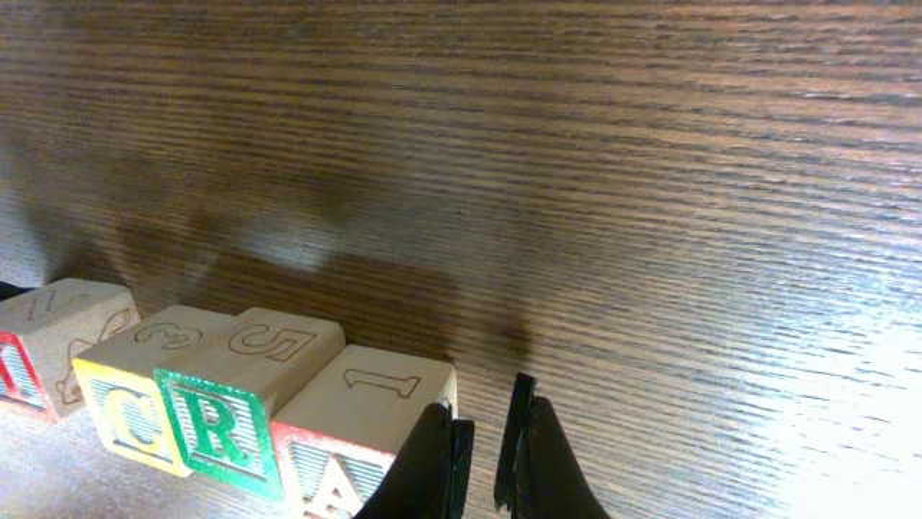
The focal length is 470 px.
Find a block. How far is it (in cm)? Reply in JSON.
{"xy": [343, 424], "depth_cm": 9.4}
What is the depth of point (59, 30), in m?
0.12
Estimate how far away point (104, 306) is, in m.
0.14
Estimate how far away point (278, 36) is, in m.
0.10
